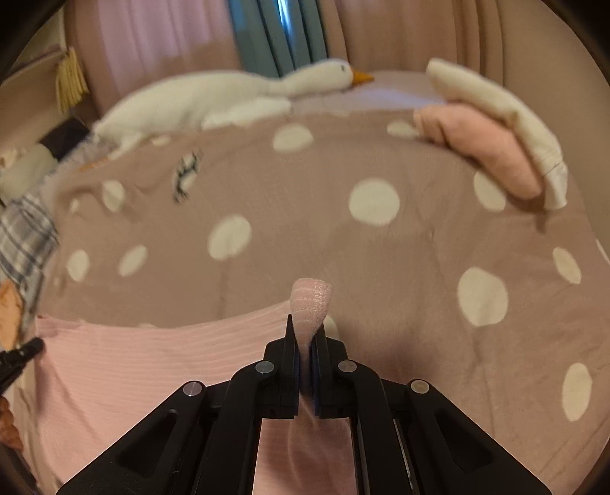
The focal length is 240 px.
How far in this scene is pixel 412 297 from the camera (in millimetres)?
212

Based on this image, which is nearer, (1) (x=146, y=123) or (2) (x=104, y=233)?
(2) (x=104, y=233)

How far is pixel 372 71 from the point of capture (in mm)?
743

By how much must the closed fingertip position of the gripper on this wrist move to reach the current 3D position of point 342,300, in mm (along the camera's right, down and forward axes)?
(36, 2, 97)

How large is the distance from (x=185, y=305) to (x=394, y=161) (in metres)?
0.34

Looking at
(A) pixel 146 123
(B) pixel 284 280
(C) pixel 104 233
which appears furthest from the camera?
(A) pixel 146 123

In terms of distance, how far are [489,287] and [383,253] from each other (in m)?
0.13

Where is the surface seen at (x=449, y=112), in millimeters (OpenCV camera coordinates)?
(207, -213, 238)

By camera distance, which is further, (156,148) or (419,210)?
(156,148)

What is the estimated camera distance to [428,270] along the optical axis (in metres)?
0.23

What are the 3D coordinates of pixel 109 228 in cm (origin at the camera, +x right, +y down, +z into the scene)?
(-41.4, -7.0, 36.9)

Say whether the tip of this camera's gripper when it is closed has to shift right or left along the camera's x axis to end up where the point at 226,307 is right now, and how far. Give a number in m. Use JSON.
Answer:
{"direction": "left", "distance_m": 0.088}

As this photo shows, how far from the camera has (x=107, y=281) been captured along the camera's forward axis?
0.31 metres

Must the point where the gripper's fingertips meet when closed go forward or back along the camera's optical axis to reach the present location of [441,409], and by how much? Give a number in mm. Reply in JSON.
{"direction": "back", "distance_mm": 83}

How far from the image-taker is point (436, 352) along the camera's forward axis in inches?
6.82

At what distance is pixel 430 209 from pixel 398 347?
0.18 metres

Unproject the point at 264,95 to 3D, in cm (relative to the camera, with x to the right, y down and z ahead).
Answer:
(-11.1, -45.4, 51.9)

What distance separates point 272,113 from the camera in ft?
1.42

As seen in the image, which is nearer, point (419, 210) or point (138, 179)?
point (419, 210)

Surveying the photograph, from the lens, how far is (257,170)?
336 millimetres

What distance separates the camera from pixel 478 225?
0.24 m

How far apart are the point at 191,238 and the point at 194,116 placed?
0.34 m

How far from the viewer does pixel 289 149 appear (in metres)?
0.34

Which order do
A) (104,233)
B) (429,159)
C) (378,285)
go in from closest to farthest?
(378,285) < (429,159) < (104,233)

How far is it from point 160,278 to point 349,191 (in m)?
0.29

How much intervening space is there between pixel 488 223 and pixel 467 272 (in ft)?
0.32

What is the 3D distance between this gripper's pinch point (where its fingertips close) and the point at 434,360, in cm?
12.8
